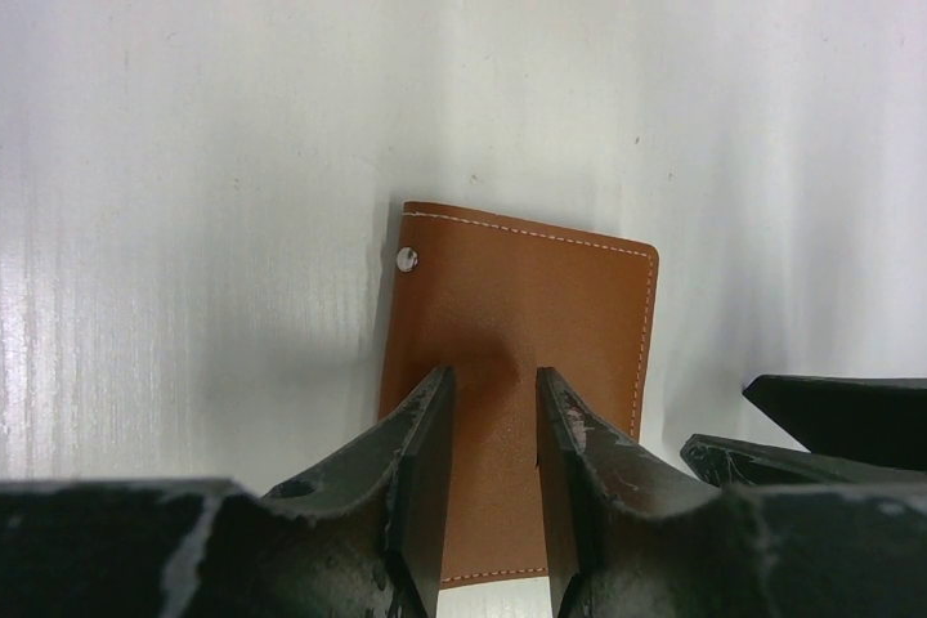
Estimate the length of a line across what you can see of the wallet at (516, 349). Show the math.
True span ≈ 10.4 cm
Endpoints: (488, 581), (532, 222)
Span in the image = sqrt((532 - 488)^2 + (581 - 222)^2) = 362 px
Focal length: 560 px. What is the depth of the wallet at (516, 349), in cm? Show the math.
Depth = focal length * true span / span in the image = 560 * 10.4 / 362 = 16.1 cm
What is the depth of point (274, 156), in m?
0.14
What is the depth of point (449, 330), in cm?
15.1
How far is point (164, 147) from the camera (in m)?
0.13
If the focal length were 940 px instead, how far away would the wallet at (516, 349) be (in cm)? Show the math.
Depth = focal length * true span / span in the image = 940 * 10.4 / 362 = 27.0 cm
